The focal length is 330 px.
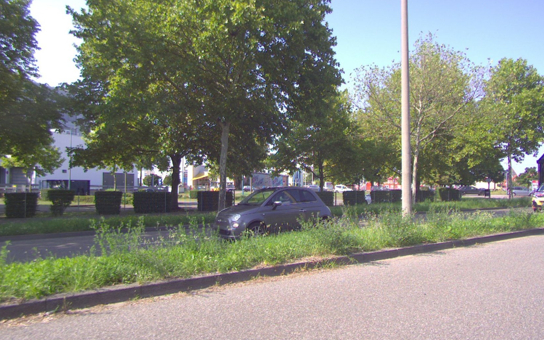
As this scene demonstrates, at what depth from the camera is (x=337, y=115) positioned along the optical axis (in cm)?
2995

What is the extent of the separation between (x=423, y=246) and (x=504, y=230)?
3.96 m

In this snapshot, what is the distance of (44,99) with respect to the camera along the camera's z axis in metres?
18.6

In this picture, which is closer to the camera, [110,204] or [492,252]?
[492,252]

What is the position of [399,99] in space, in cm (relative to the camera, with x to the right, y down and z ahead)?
(325, -173, 859)

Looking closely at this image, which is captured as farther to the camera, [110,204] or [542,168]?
[542,168]

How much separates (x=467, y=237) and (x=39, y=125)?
2558cm

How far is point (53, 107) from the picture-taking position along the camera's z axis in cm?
2161

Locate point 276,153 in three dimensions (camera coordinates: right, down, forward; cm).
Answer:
(37, -151, 3147)

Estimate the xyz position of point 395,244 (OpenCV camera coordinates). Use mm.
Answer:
(2554, 1494, 6889)

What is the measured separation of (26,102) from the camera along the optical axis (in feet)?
59.3

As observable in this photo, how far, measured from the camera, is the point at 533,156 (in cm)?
3750

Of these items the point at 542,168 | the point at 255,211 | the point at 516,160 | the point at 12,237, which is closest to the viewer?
the point at 255,211

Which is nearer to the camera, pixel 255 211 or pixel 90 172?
pixel 255 211

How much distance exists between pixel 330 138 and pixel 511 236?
19617mm

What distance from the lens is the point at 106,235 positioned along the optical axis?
9.86 meters

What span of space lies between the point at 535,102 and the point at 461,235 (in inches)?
1137

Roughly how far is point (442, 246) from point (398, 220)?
1480 mm

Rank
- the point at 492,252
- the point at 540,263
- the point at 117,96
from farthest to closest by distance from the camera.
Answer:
the point at 117,96
the point at 492,252
the point at 540,263

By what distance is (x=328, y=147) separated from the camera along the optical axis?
1175 inches

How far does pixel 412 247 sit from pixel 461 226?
2573 mm

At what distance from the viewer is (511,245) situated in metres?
7.83

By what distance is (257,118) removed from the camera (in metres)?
20.9
